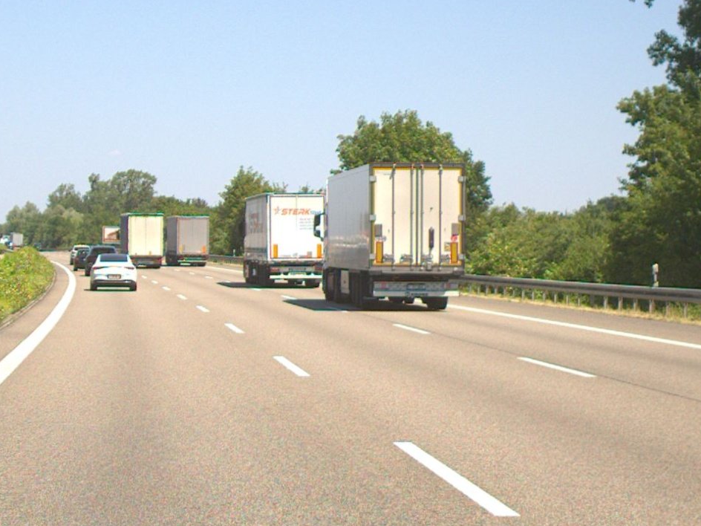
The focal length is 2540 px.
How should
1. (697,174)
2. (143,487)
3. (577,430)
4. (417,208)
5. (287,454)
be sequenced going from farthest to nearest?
(697,174)
(417,208)
(577,430)
(287,454)
(143,487)

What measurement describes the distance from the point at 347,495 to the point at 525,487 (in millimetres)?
1449

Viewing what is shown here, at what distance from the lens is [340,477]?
1796cm

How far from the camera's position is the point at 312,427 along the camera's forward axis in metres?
23.3

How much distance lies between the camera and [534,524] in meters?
14.9

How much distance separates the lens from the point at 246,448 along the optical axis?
20.5 m

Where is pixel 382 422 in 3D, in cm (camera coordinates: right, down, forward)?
(30, 148, 2391)

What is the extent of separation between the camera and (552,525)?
14909 millimetres

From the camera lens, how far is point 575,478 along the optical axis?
18.2 meters

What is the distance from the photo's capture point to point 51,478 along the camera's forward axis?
17.7 metres

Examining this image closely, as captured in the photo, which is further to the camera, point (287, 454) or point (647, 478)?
point (287, 454)

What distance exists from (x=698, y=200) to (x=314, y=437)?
2061 inches

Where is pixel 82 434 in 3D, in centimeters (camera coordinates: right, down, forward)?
(-232, 148, 2196)

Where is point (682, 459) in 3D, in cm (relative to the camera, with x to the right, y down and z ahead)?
(255, 151, 1977)

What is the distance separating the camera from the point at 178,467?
61.1ft

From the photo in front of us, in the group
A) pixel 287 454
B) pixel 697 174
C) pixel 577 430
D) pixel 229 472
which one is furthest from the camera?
pixel 697 174

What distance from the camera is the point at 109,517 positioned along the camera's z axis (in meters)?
15.1

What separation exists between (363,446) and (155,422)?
3373mm

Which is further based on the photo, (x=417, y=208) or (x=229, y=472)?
(x=417, y=208)

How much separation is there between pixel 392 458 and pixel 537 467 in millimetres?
1157

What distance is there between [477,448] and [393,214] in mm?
47180

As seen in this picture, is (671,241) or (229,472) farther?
(671,241)

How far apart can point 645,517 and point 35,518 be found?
3.68 meters
